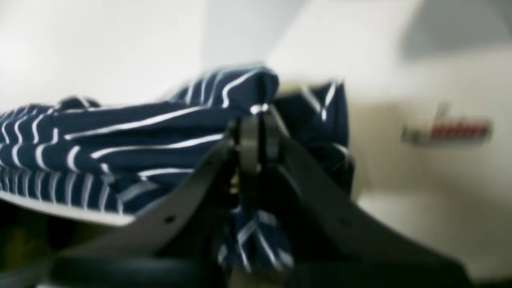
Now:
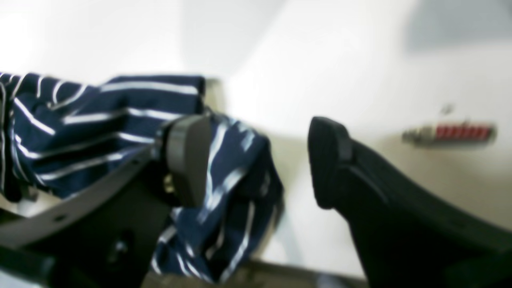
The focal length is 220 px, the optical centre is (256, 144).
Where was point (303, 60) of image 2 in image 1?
[308, 64]
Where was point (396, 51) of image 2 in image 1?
[393, 54]
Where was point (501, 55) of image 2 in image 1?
[494, 55]
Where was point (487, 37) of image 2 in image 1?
[480, 39]
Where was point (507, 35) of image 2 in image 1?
[499, 36]
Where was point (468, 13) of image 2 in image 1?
[460, 18]
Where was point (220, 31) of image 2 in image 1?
[233, 41]
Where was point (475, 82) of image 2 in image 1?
[470, 81]
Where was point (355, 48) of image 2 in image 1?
[355, 52]
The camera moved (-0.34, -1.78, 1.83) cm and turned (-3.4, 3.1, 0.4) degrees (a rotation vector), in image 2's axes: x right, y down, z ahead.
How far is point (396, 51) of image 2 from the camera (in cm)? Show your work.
Same point in image 1: (393, 54)
Lens distortion: small
Without the rotation = (393, 54) rotated by (3.4, -3.1, -0.4) degrees = (380, 41)
Disparity in x = 380 - 396 = -16 px
Pixels from centre = 380 - 256 = 124 px
Depth = (focal length · move right - pixels from centre · move ahead) / disparity = (220 · (-0.34) - 124 · 1.83) / (-16) = (-74.8 - 226.92) / (-16) = -301.72 / (-16) = 18.9 cm
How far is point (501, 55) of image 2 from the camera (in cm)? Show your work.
Same point in image 1: (494, 55)
Lens distortion: too large to triangulate
Estimated depth ≈ 17.4 cm
